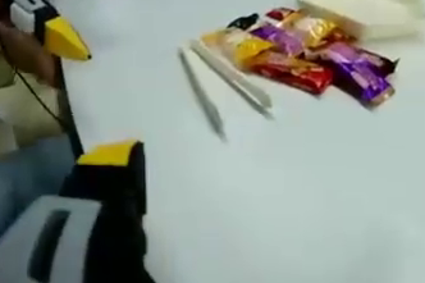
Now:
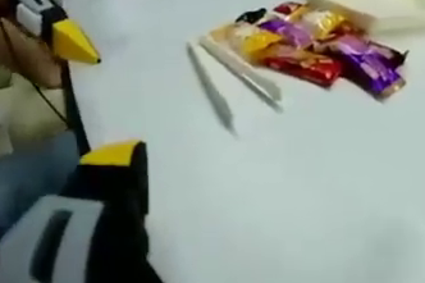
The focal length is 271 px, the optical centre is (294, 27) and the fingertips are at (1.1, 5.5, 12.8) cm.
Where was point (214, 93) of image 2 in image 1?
[205, 99]
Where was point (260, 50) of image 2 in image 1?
[251, 57]
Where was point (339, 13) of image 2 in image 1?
[331, 20]
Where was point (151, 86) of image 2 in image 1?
[143, 89]
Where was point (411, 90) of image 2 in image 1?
[402, 97]
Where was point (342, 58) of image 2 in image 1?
[333, 66]
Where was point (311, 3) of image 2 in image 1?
[303, 9]
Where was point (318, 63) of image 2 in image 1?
[308, 71]
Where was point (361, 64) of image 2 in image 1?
[351, 73]
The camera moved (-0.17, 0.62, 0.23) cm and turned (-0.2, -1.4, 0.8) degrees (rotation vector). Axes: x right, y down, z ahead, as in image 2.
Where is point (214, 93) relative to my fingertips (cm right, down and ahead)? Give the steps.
Same point in image 1: (205, 99)
Lens distortion: small
With the camera's turn undone = (205, 99) rotated by (0.2, 1.4, -0.8) degrees = (213, 99)
Parallax in y = 99 − 93 = 6 px, too small to triangulate
Depth ≈ 21.8 cm
Right of the camera ≈ -6.8 cm
Down from the camera ≈ 5.6 cm
Offset = (right, down, depth) − fingertips = (-6.8, 5.6, 21.8) − (1.1, 5.5, 12.8) = (-7.9, 0.1, 9.0) cm
Between the fingers? no
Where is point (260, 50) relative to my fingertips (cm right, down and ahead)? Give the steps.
Same point in image 1: (251, 57)
Lens distortion: small
With the camera's turn undone = (251, 57) rotated by (0.2, 1.4, -0.8) degrees = (258, 56)
Parallax in y = 56 − 50 = 6 px, too small to triangulate
Depth ≈ 26.4 cm
Right of the camera = (x − centre x) × depth ÷ focal length = (260 − 294) × 26.4 ÷ 271 = -3.3 cm
Down from the camera = (y − centre y) × depth ÷ focal length = (50 − 27) × 26.4 ÷ 271 = 2.2 cm
Offset = (right, down, depth) − fingertips = (-3.3, 2.2, 26.4) − (1.1, 5.5, 12.8) = (-4.4, -3.3, 13.6) cm
Between the fingers? no
